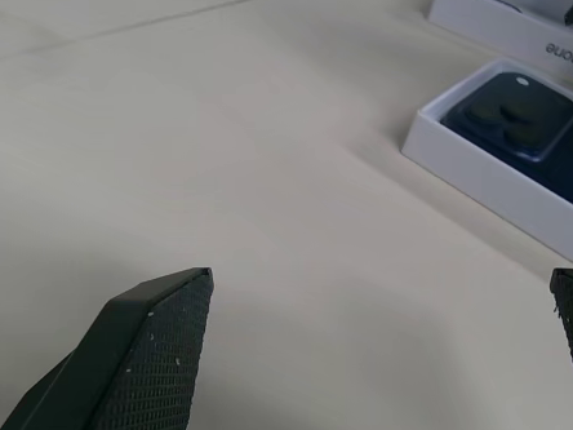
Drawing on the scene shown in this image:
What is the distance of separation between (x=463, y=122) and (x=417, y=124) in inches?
0.72

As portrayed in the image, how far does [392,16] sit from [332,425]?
0.859 ft

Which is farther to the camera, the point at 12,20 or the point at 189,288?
the point at 12,20

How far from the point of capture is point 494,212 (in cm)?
19.4

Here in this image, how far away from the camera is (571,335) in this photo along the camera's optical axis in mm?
89

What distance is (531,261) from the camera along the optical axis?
0.178 meters

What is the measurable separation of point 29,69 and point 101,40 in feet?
0.116

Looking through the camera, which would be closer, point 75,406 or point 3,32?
point 75,406

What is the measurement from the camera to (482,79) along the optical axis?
0.236 meters

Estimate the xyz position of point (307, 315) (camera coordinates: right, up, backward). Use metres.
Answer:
(0.006, -0.028, -0.140)

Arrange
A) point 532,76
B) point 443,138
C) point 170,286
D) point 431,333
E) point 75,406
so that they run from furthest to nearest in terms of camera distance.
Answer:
point 532,76 > point 443,138 > point 431,333 > point 170,286 > point 75,406

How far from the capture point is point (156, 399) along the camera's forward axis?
7.3cm

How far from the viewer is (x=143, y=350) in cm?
7.0

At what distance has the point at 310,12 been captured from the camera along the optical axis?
0.947 ft

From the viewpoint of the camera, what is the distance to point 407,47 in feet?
0.927

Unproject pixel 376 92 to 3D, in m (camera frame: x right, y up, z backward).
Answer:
(0.043, 0.058, -0.240)

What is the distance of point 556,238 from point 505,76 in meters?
0.089

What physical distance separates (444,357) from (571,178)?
9.5 centimetres

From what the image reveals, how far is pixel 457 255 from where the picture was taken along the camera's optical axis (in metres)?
0.174

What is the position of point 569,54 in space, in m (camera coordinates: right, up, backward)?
(0.163, 0.093, -0.279)

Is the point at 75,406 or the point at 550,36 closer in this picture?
the point at 75,406

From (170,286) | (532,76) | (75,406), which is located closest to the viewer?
(75,406)
